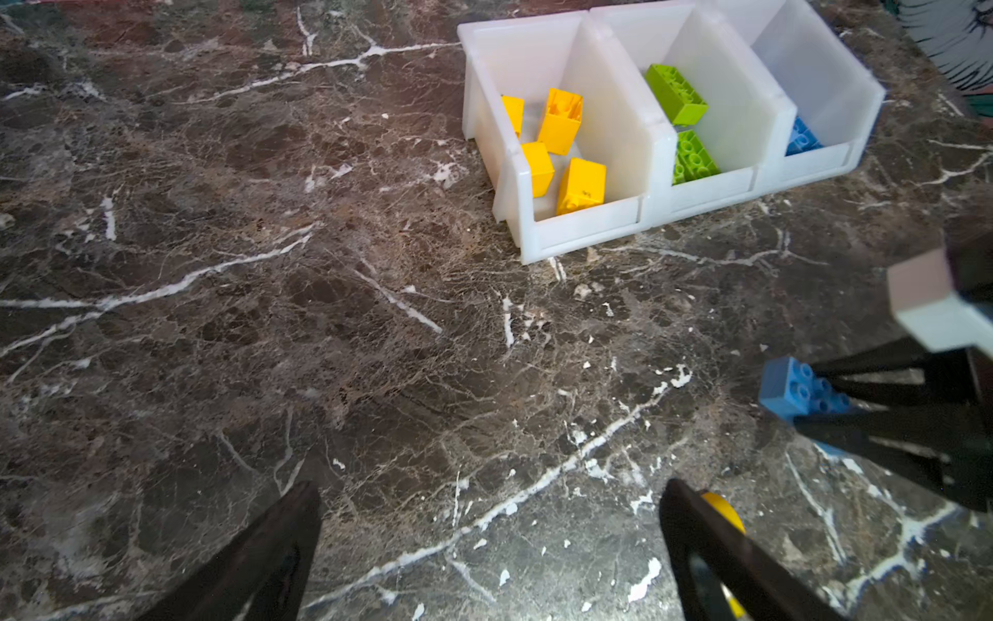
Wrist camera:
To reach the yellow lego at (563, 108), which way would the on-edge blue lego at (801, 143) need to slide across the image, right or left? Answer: Left
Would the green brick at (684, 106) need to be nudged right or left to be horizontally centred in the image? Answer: Left
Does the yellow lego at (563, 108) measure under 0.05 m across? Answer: Yes
